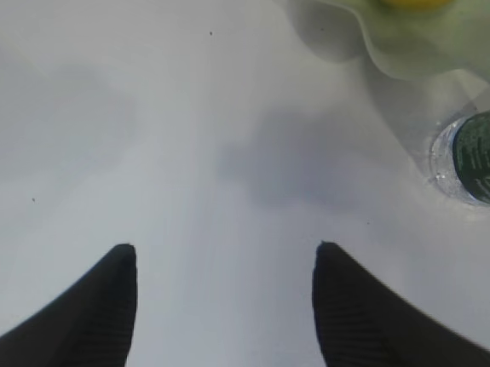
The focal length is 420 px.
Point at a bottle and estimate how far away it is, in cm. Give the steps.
Location: (460, 151)
Edges: (460, 119), (460, 198)
Apparent size = 198 - 119 = 79 px
True size: about 4.7 cm
Depth = focal length * true size / apparent size = 420 * 4.7 / 79 = 25.0 cm
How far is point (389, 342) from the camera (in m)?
0.073
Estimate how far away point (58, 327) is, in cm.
7.7
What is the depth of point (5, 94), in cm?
25.3
